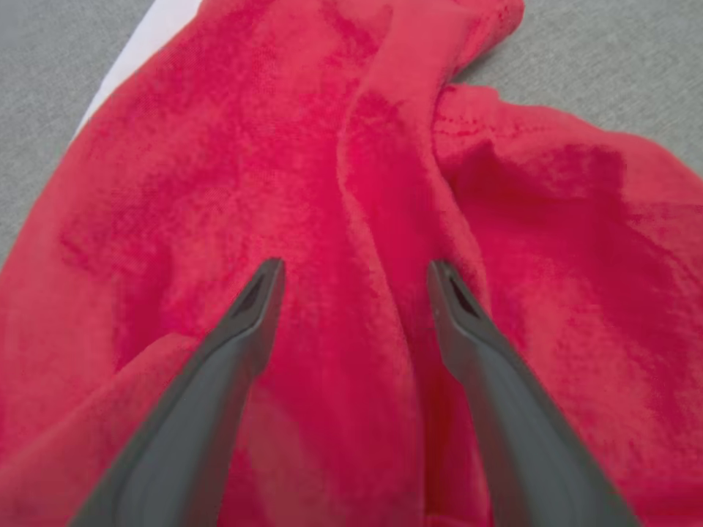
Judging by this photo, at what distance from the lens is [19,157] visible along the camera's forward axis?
0.489 ft

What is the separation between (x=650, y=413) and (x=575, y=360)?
26 mm

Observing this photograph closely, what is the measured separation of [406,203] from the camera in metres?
0.109

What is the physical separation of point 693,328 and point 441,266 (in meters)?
0.081

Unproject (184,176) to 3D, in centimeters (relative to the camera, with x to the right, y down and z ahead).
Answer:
(-5.9, -3.1, 12.3)

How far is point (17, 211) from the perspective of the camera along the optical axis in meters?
0.142

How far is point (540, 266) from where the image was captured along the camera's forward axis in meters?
0.120

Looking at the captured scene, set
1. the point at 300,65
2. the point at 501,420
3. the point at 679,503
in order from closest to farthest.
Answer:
the point at 501,420 → the point at 679,503 → the point at 300,65

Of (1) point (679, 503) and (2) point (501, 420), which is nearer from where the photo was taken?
(2) point (501, 420)

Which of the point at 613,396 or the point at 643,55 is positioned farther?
the point at 643,55

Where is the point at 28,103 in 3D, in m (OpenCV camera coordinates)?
(-0.152, -0.075, 0.156)

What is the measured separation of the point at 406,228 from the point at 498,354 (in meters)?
0.050

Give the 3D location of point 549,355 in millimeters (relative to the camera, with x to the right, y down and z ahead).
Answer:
(63, 29, 115)

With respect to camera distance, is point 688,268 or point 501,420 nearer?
point 501,420

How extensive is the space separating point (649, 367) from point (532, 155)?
76mm

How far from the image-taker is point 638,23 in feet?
0.470

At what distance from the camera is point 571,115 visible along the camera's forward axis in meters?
0.111

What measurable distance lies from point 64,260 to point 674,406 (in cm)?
19.1

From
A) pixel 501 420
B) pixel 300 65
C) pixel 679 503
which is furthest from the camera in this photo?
pixel 300 65

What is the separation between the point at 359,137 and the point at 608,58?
0.375 feet

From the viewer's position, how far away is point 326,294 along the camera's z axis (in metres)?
0.118

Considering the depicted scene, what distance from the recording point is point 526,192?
11.2cm

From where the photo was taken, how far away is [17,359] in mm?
103
